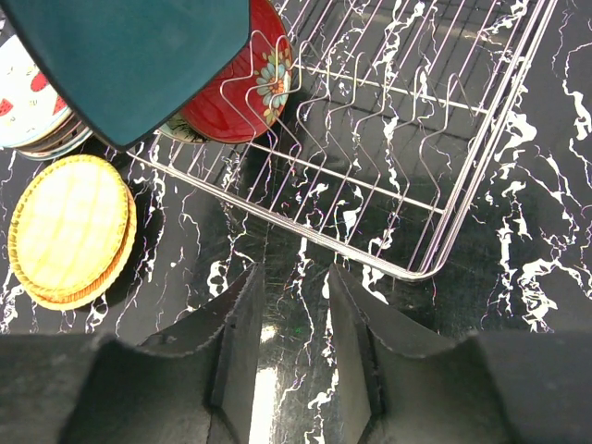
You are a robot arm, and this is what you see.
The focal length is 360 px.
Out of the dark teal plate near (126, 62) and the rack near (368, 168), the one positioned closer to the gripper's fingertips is the dark teal plate.
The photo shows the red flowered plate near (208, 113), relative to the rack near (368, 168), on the left.
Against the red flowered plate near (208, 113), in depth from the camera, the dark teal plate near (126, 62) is closer.
